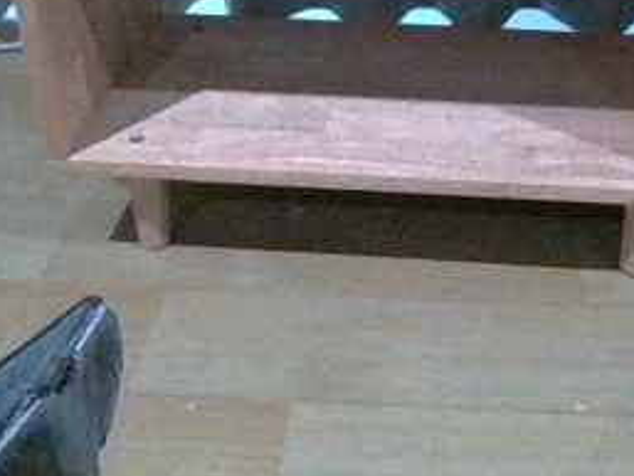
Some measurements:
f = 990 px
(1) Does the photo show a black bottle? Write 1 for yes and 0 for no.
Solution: 0
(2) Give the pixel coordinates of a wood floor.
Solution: [450, 371]
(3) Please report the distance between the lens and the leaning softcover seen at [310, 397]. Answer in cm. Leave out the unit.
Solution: not in this picture
